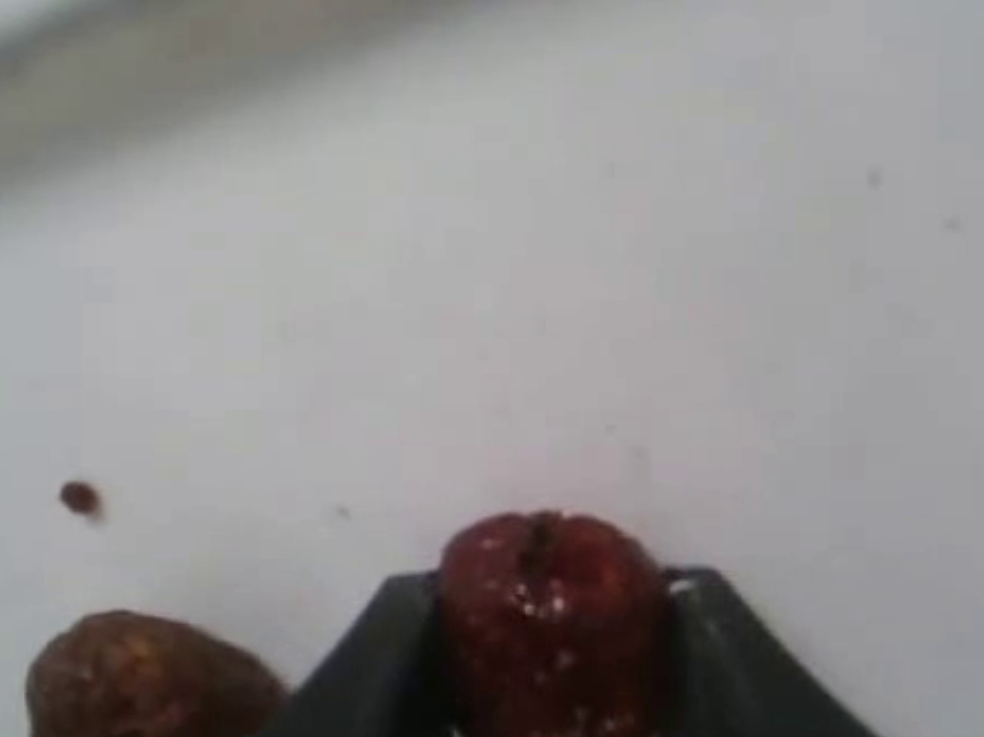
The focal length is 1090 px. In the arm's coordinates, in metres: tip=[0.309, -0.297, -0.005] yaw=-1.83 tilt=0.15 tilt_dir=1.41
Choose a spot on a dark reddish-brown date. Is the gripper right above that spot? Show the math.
Dark reddish-brown date: at (553, 600)
Where the gripper would land: (556, 651)
Error right in the image: about 0.002 m
Error up in the image: about 0.014 m
Image right, in the arm's axes = (cos(yaw), sin(yaw)) = (cos(-1.83), sin(-1.83)) = (-0.256, -0.967)
Image up, in the arm's axes = (-sin(yaw), cos(yaw)) = (0.967, -0.256)
Move = error right * image right + error up * image up = 0.002 * (-0.256, -0.967) + 0.014 * (0.967, -0.256) = (0.013, -0.006) m
New position = tip + move = (0.309, -0.297) + (0.013, -0.006) = (0.322, -0.303) m
Distance to move = sqrt(0.013^2 + (-0.006)^2) = 0.014 m
Lined up (within 0.02 m)? 0.014 < 0.02, so yes
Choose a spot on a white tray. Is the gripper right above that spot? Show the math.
White tray: at (791, 225)
Where the gripper would land: (556, 651)
Error right in the image: about 0.022 m
Error up in the image: about 0.046 m
Image right, in the arm's axes = (cos(yaw), sin(yaw)) = (cos(-1.83), sin(-1.83)) = (-0.256, -0.967)
Image up, in the arm's axes = (-sin(yaw), cos(yaw)) = (0.967, -0.256)
Move = error right * image right + error up * image up = 0.022 * (-0.256, -0.967) + 0.046 * (0.967, -0.256) = (0.039, -0.033) m
New position = tip + move = (0.309, -0.297) + (0.039, -0.033) = (0.348, -0.330) m
Distance to move = sqrt(0.039^2 + (-0.033)^2) = 0.051 m
Lined up (within 0.02 m)? 0.051 >= 0.02, so no
